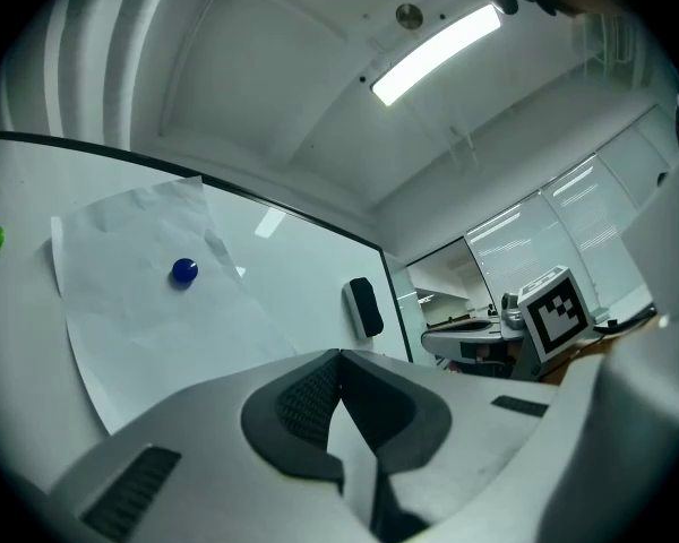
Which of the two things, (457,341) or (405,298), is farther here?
(405,298)

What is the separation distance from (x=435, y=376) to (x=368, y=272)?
0.369 meters

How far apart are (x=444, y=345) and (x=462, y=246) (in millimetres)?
2512

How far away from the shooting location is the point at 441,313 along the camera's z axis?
108.05 inches

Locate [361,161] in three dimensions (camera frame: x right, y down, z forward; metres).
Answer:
(0.294, -1.471, 2.023)

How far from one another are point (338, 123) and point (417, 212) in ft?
5.432

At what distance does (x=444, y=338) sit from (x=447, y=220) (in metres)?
2.466

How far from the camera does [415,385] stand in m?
0.062

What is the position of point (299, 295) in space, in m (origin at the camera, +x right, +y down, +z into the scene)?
(-0.063, 0.039, 0.264)

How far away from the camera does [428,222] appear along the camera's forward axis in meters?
2.276

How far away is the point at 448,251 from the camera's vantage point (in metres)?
2.195

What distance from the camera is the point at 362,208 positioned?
2.788 metres

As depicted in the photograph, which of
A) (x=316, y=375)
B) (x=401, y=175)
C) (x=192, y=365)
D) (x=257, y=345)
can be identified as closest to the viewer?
(x=316, y=375)

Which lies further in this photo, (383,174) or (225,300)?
(383,174)

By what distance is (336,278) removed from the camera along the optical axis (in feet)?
1.117

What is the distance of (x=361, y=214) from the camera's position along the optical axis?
2696 millimetres

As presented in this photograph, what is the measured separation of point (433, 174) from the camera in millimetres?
2211

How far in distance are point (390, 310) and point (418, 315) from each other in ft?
6.574

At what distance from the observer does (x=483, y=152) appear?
1.601 metres

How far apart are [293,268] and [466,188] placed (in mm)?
2646

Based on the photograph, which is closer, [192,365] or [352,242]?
[192,365]

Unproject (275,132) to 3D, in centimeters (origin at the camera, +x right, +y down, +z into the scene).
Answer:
(-66.6, -143.6, 141.3)

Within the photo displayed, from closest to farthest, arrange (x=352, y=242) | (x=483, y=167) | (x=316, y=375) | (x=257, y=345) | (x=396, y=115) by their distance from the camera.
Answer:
(x=316, y=375) < (x=257, y=345) < (x=352, y=242) < (x=396, y=115) < (x=483, y=167)
